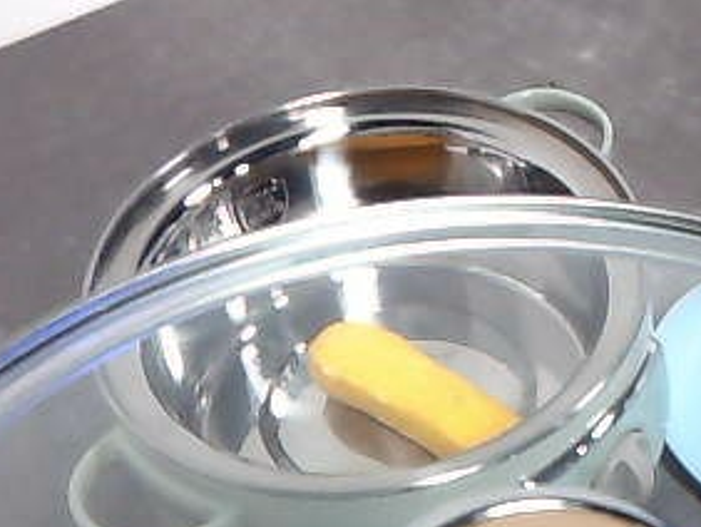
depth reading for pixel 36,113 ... 827 mm
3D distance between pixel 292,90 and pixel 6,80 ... 208 mm
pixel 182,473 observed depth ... 440 mm
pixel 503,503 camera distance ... 106 mm
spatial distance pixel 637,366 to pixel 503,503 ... 345 mm
